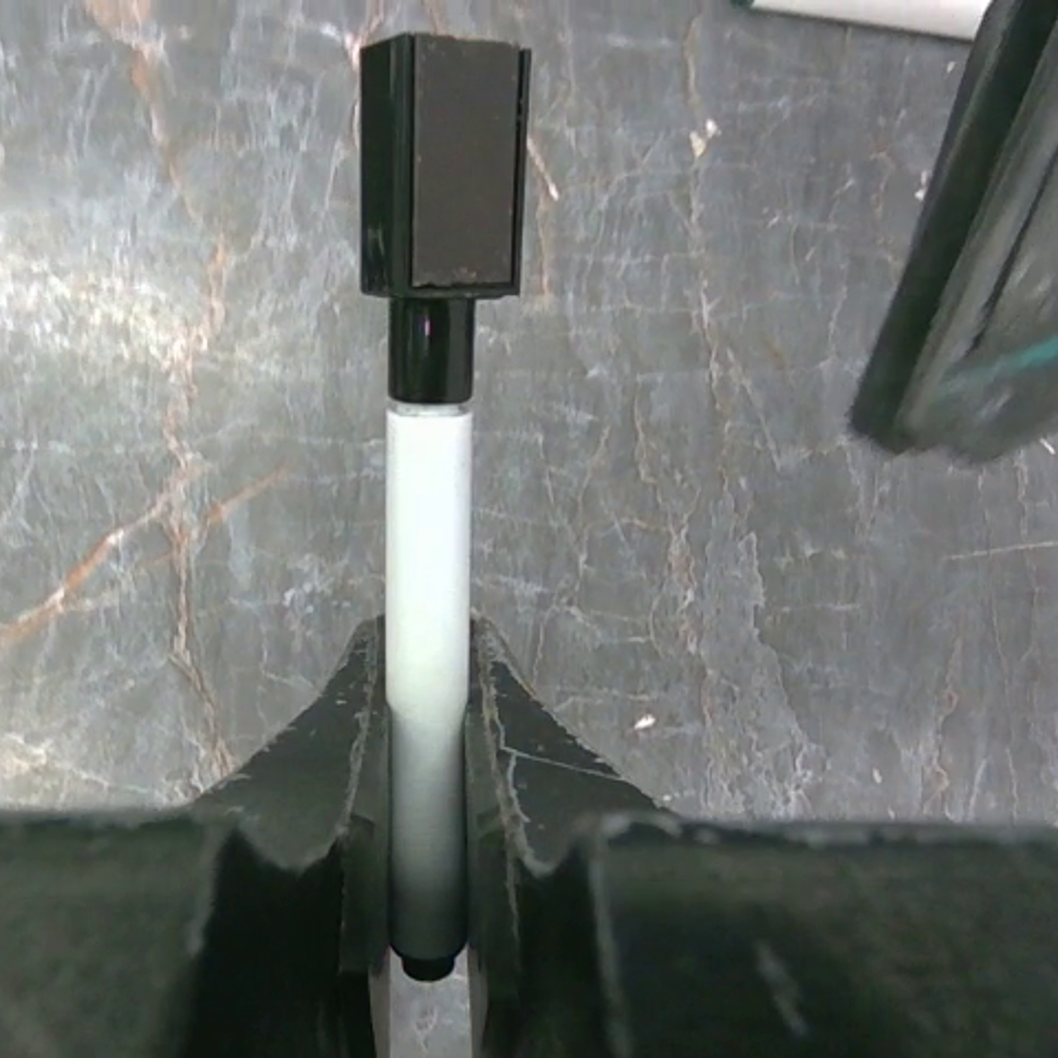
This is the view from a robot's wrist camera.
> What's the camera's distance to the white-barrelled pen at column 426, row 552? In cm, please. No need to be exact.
10cm
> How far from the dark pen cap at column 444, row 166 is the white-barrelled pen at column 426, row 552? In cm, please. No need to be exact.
4cm
